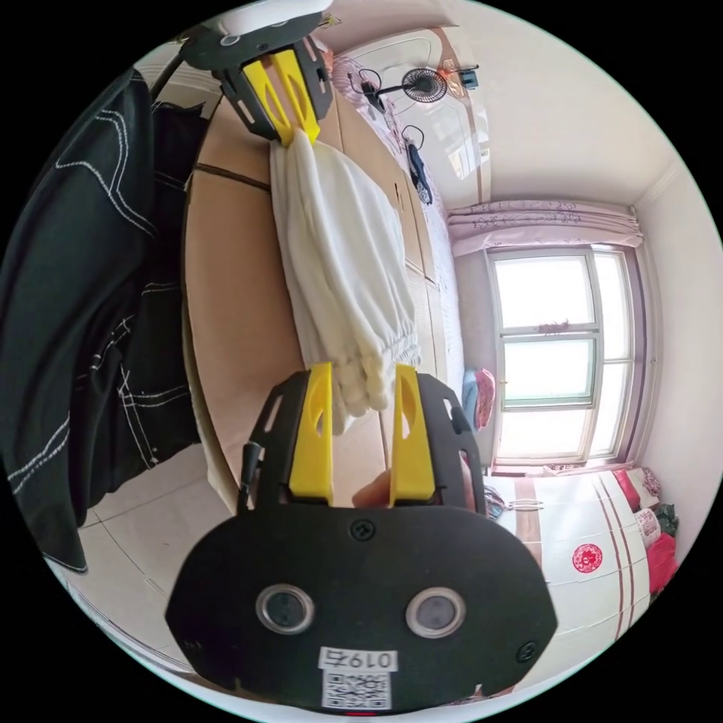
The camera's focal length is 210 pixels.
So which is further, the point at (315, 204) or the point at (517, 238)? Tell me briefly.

The more distant is the point at (517, 238).

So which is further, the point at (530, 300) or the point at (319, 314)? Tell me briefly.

The more distant is the point at (530, 300).

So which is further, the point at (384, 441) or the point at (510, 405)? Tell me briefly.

The more distant is the point at (510, 405).

